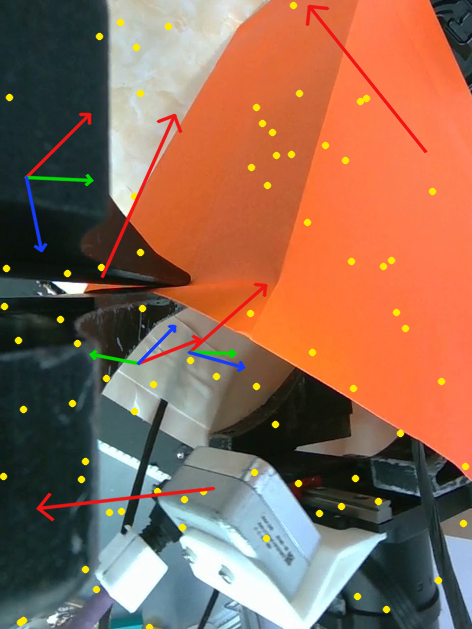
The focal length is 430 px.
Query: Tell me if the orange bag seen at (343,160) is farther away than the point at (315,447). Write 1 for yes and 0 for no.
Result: 0
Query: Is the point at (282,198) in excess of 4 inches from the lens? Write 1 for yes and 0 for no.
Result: 1
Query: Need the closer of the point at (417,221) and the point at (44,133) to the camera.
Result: point at (44,133)
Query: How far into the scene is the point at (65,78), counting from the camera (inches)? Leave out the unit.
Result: 1.2
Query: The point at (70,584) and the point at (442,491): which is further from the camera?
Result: point at (442,491)
